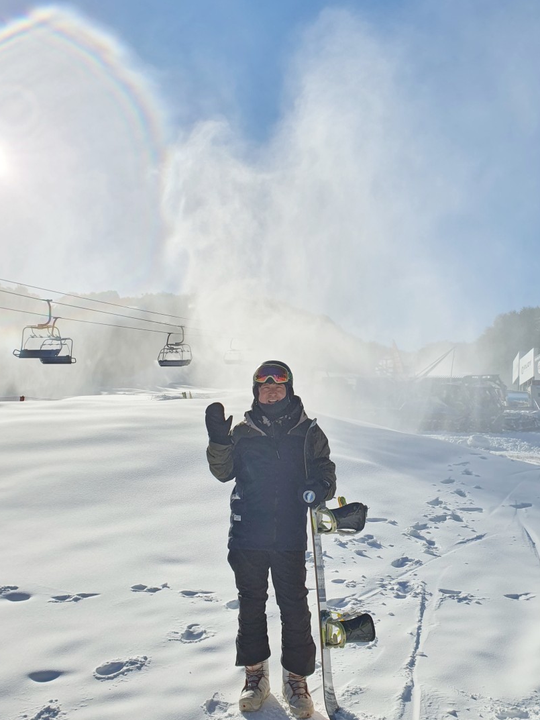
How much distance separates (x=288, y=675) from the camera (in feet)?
8.69

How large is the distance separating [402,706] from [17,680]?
75.9 inches

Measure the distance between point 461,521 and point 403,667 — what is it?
11.6 feet

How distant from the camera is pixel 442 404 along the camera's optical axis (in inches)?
1077

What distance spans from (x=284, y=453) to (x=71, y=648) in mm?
1674

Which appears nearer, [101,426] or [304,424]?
[304,424]

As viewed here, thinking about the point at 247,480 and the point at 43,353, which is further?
the point at 43,353

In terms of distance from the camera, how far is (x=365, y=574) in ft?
14.3

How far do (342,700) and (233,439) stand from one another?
1421 mm

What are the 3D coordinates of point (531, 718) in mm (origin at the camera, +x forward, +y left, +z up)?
(2450, -1238, -1701)

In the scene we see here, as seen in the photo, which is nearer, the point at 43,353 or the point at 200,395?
the point at 43,353

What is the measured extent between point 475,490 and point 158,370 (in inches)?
2110

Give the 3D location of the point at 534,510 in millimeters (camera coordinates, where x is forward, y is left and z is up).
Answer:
(6561, -3389, -1934)

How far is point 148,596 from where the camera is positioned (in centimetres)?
365

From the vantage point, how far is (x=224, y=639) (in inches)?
125

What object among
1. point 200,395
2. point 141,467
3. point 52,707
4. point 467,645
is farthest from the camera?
point 200,395

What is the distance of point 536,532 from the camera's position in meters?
5.69

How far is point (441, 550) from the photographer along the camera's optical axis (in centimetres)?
509

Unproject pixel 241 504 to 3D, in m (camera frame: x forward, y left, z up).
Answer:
(2.74, 0.16, -0.78)

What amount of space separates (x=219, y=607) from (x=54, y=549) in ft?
5.09

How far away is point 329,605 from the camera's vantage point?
12.3 ft

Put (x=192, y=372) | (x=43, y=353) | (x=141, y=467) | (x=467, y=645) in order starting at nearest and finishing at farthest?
(x=467, y=645) → (x=141, y=467) → (x=43, y=353) → (x=192, y=372)

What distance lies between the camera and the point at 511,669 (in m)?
2.93
